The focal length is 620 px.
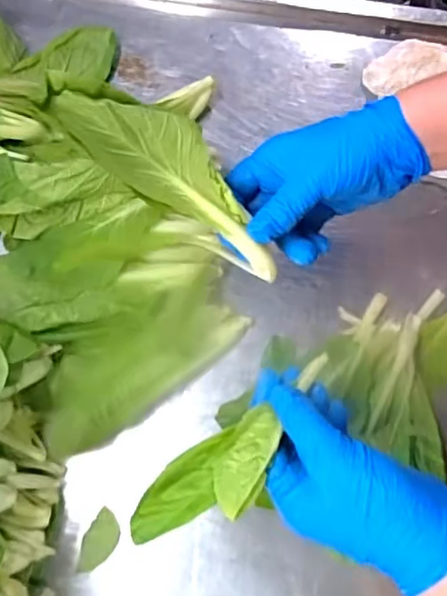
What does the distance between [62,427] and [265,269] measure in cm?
20.6

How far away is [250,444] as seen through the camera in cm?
39.6

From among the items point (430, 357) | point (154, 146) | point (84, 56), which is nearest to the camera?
point (154, 146)

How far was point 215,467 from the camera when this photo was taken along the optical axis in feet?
1.29

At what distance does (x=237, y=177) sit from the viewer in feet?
1.43

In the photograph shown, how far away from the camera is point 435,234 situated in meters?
0.56

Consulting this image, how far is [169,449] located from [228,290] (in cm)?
14.0

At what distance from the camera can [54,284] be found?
19.85 inches

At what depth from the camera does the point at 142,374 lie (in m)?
0.51

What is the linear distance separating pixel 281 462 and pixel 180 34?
42.7cm

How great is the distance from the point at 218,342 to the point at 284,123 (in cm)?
22.2

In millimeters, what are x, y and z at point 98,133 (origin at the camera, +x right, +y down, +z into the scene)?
(-80, -106, 382)

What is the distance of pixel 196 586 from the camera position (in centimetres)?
51.2

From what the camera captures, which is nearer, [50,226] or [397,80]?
[50,226]

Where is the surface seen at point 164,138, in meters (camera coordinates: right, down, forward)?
(-0.038, -0.105, 0.388)

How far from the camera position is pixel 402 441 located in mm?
515

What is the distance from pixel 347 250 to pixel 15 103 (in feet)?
1.08

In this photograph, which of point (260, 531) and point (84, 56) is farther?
point (84, 56)

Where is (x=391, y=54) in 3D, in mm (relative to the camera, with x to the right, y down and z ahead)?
(163, -238, 575)

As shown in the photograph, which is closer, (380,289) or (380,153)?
(380,153)

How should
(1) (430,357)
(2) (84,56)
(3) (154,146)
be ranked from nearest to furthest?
(3) (154,146) → (1) (430,357) → (2) (84,56)

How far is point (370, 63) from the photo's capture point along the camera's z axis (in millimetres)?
584

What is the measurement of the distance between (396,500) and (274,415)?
0.276ft
